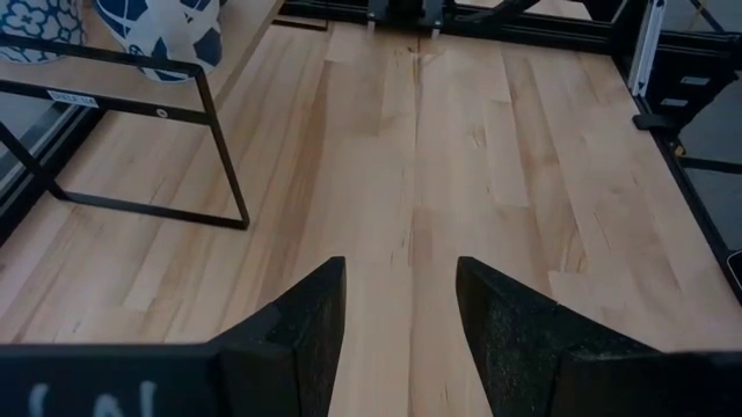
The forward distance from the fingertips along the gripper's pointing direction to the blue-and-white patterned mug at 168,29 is 0.168 m.
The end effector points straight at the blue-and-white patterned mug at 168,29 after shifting 0.143 m left and 0.085 m up.
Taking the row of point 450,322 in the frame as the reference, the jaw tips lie above it.
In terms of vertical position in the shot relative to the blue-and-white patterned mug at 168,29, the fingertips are further down.
